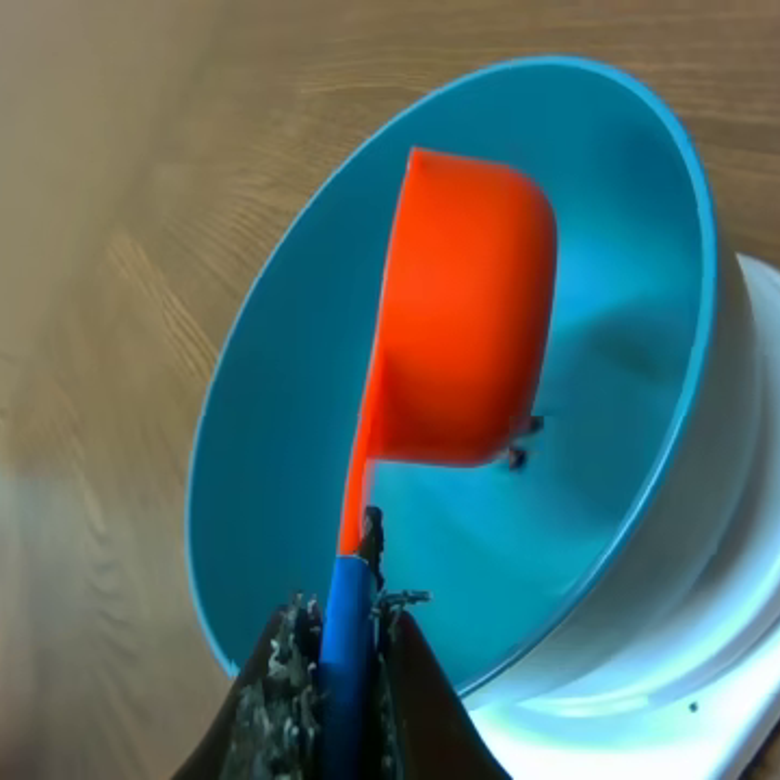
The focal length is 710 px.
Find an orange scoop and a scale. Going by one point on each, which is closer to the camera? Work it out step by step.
Orange scoop: at (473, 237), depth ≈ 11.9 cm
Scale: at (670, 713), depth ≈ 16.7 cm
Depths: 11.9 < 16.7
Answer: orange scoop
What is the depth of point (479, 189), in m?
0.125
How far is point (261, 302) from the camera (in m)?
0.240
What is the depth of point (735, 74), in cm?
25.8
